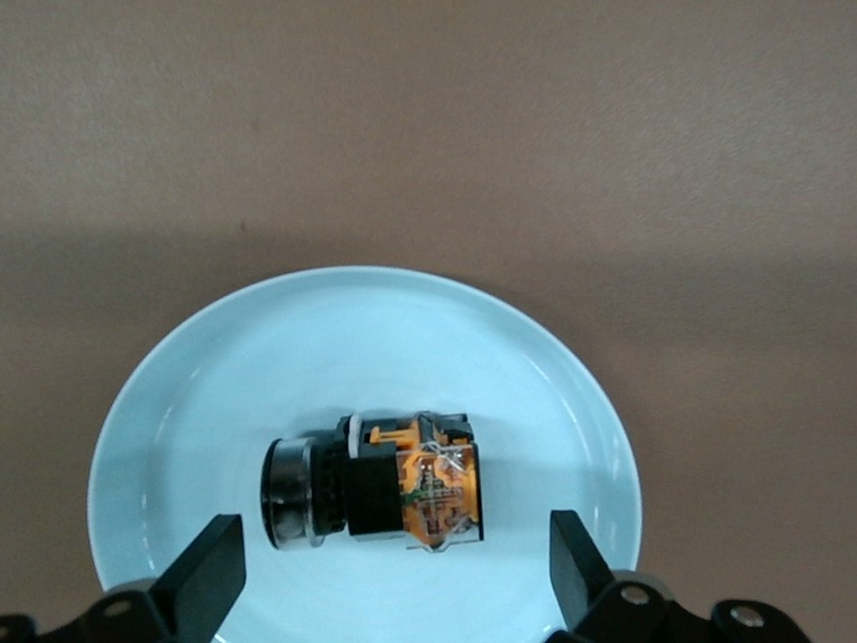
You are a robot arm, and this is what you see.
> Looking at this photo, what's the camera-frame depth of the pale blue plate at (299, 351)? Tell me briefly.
Maybe 178 millimeters.
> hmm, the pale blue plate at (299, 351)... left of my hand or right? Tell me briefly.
Left, no doubt.
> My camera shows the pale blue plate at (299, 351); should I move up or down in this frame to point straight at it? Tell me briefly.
Up from the camera's view.
